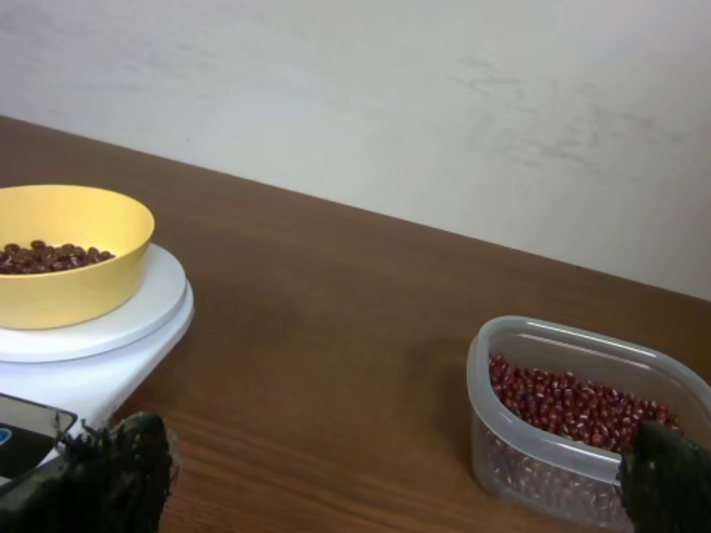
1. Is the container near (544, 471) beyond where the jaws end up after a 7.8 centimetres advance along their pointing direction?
Yep.
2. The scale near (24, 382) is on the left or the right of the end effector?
Left.
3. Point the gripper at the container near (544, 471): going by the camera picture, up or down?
Down.
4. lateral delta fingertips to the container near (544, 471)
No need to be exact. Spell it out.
Right by eight centimetres.
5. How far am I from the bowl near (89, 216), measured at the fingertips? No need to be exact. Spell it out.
Thirty-four centimetres.
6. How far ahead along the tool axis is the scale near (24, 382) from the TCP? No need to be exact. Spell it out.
Fourteen centimetres.
